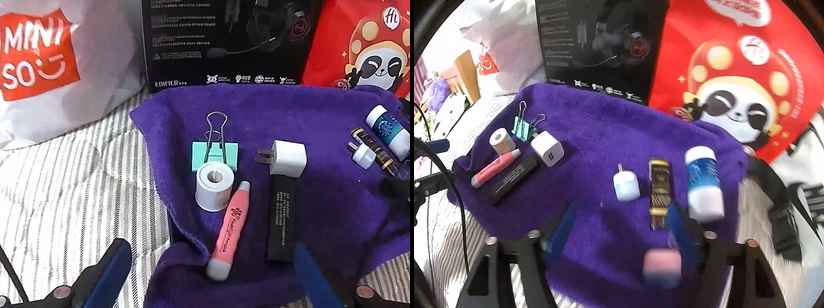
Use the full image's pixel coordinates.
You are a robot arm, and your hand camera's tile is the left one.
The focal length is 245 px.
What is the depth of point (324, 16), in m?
0.226
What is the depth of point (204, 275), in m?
0.156
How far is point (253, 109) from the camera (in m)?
0.264
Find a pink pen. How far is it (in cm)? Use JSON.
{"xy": [230, 233], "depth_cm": 17.9}
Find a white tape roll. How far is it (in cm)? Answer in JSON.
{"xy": [215, 186], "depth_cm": 18.2}
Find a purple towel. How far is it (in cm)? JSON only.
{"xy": [317, 123], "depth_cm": 27.6}
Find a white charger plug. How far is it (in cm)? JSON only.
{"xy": [287, 158], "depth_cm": 20.8}
